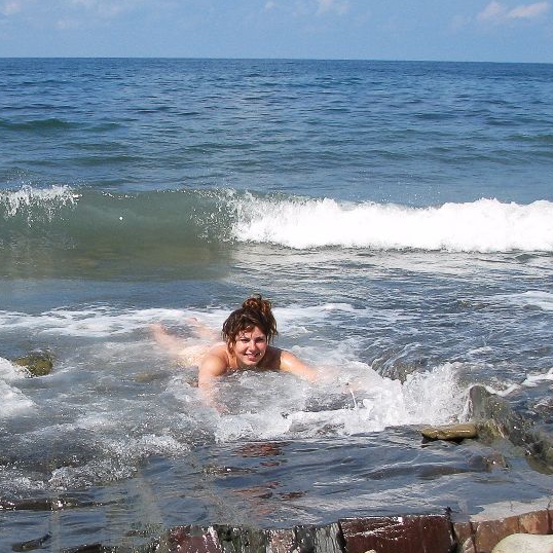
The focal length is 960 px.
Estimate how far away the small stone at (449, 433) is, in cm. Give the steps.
Endpoints: (422, 436), (478, 430)
True size ≈ 31.7 cm
Size in the image = √((478 − 422)² + (436 − 430)²) = 56 px
Depth = focal length × true size ÷ size in the image = 960 × 31.7 ÷ 56 = 543.4 cm
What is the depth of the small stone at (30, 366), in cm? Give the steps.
Endpoints: (13, 363), (54, 361)
True size ≈ 30.4 cm
Size in the image = √((54 − 13)² + (363 − 361)²) = 41 px
Depth = focal length × true size ÷ size in the image = 960 × 30.4 ÷ 41 = 711.8 cm
